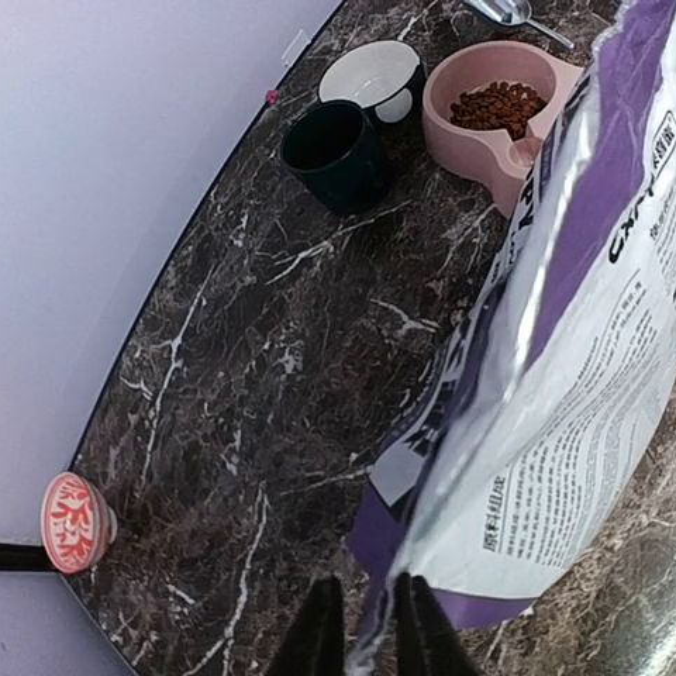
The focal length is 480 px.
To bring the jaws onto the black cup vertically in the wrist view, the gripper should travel 8.5cm up.
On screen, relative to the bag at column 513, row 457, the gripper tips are lower.
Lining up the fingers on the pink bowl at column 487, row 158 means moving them 10.6cm to the right and 7.3cm up.
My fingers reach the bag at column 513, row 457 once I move 3.6cm to the right, 1.4cm up and 3.0cm forward.
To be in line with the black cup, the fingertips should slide 3.5cm to the left.
